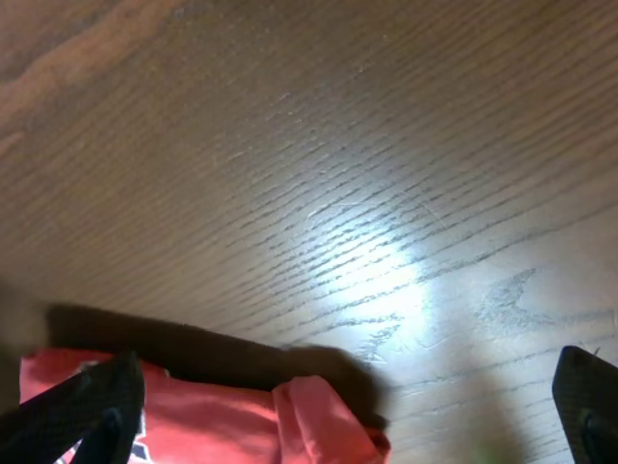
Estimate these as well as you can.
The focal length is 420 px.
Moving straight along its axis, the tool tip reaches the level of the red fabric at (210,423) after 9.1 cm.
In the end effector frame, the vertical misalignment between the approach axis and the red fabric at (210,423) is 11.9 cm down.
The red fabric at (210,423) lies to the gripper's left.
